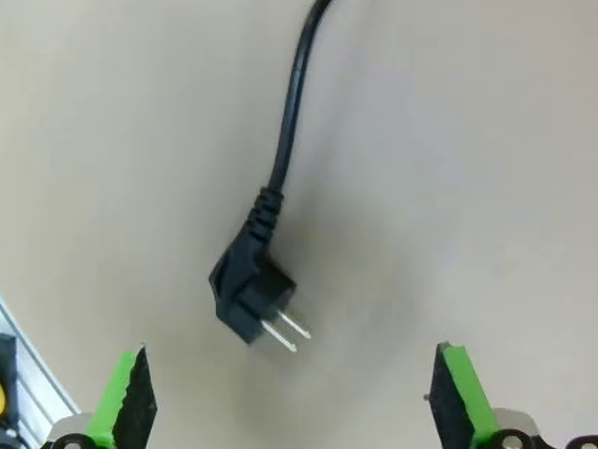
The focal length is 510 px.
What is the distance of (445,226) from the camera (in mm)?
248

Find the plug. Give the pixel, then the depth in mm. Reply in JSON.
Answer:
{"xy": [253, 294], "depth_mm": 222}

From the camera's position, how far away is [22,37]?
0.24 meters

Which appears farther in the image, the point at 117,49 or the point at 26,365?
the point at 26,365

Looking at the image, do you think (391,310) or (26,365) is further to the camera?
(26,365)

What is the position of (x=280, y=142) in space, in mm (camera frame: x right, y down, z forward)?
(-8, -37, 233)

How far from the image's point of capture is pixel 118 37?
24.4 centimetres

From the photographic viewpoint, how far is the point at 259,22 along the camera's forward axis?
0.24m

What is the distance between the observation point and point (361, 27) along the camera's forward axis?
0.24m

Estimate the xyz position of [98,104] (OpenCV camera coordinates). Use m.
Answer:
(-0.103, -0.062, 0.247)

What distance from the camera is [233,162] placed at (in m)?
0.25

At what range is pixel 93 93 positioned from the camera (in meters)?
0.25

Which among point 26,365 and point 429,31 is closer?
point 429,31

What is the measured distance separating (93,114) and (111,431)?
7.57 inches

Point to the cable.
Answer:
(300, 80)

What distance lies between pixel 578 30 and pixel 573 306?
0.15 m

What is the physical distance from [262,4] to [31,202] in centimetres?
16.0

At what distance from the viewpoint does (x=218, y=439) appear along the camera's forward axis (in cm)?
26.0

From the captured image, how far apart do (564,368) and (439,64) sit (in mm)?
177
